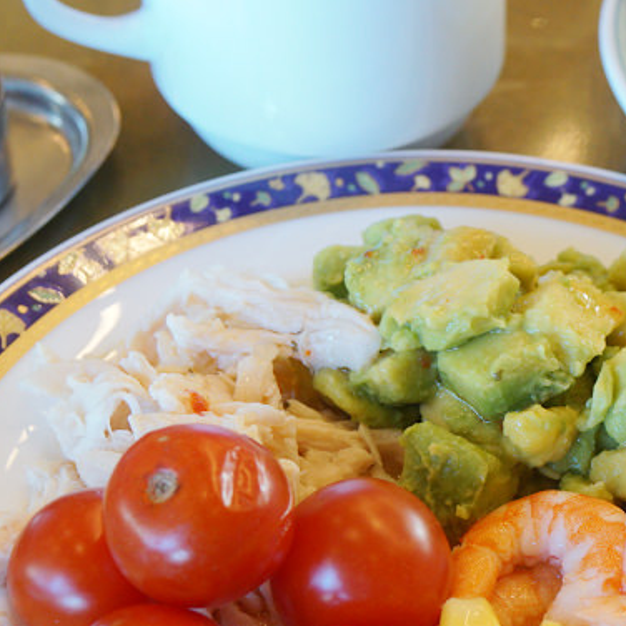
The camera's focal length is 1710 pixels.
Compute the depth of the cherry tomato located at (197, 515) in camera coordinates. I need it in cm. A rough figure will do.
Maybe 29 centimetres.

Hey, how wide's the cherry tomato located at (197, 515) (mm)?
It measures about 32 millimetres.

